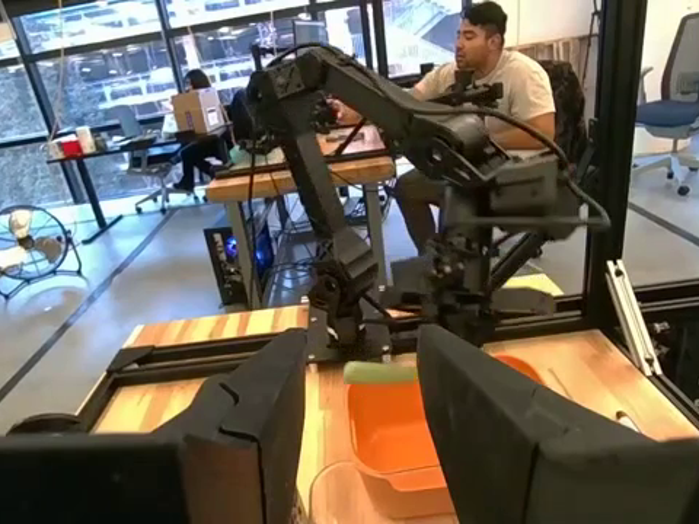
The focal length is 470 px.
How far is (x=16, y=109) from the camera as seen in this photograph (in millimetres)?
4233

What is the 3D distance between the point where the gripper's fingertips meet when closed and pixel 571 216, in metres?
0.416

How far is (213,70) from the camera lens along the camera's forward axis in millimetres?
4175

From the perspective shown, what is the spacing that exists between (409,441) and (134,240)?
12.985 feet

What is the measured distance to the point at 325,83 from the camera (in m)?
0.548

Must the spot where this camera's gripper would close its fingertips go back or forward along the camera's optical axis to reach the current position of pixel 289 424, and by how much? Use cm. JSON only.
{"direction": "back", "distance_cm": 3.2}

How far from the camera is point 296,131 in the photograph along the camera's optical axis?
60.5cm

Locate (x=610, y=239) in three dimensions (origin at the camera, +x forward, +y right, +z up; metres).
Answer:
(0.634, 0.341, 0.029)

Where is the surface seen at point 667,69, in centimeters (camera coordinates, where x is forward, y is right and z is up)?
(333.8, 217.5, 132.2)

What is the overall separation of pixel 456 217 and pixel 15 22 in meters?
5.102

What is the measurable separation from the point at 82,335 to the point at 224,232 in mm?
1063

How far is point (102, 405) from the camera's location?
0.654m

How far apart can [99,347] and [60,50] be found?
122.66 inches

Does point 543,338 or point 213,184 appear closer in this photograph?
point 543,338

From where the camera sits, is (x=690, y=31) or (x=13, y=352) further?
(x=690, y=31)

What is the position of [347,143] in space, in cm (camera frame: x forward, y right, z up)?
(182.2, -1.1, 45.6)

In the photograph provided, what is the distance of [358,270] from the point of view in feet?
2.128

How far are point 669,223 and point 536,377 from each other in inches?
119.81

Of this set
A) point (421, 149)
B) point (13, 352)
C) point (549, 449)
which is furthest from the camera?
point (13, 352)

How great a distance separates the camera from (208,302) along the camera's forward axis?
277.4 cm

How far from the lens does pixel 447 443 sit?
0.088 meters

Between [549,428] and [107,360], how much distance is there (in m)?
2.652

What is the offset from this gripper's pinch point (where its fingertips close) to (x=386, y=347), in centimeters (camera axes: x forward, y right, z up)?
(57.2, 4.8, -10.2)

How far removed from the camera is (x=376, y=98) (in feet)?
1.684

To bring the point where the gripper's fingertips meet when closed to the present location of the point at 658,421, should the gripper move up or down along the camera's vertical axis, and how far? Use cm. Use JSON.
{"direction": "down", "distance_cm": 15.4}

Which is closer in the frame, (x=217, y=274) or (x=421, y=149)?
(x=421, y=149)

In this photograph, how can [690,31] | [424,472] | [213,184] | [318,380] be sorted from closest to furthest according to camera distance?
[424,472] → [318,380] → [213,184] → [690,31]
